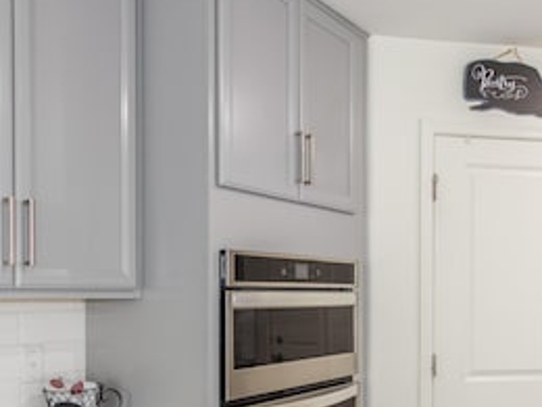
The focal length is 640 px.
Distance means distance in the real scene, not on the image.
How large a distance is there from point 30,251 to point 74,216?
0.59ft

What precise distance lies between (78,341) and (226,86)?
0.97 meters

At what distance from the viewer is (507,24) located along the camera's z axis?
2.56 meters

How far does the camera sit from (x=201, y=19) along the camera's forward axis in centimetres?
197

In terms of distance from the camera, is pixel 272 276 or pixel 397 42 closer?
pixel 272 276

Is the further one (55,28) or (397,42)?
(397,42)

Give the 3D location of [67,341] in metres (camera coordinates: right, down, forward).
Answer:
(-0.67, 0.46, 2.13)

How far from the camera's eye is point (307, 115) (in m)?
2.31

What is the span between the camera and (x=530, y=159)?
8.86 feet

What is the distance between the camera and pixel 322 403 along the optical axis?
2.15 metres

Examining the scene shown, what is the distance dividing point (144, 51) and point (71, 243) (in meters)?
0.66

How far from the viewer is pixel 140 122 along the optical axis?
207 cm

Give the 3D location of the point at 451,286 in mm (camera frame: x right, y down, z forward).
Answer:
(748, 348, 2590)

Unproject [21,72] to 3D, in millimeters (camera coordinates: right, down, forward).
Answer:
(-636, -325, 1780)

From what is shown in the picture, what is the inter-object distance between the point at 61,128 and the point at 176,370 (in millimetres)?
750

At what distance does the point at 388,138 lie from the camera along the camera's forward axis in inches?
104

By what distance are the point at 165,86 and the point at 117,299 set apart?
67cm

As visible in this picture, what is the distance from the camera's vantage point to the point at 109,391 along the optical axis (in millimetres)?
2046

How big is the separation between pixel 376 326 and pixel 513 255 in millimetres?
669

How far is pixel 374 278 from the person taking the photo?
256 cm

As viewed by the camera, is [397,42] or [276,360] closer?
[276,360]
